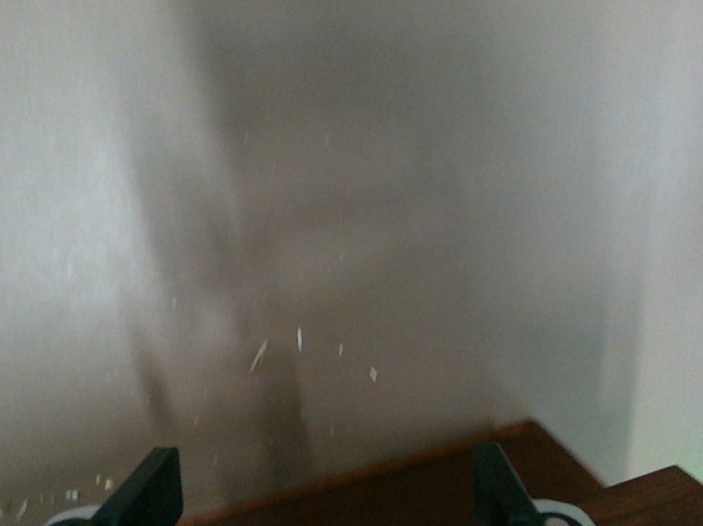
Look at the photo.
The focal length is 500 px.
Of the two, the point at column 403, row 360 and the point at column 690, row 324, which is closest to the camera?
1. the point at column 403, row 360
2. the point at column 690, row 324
1
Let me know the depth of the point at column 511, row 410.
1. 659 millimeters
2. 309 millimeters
2
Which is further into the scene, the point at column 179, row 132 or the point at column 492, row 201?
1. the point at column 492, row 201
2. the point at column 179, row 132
1
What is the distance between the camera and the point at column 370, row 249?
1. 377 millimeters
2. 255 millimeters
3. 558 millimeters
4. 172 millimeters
2
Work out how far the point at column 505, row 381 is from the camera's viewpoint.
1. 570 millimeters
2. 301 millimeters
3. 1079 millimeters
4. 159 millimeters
2
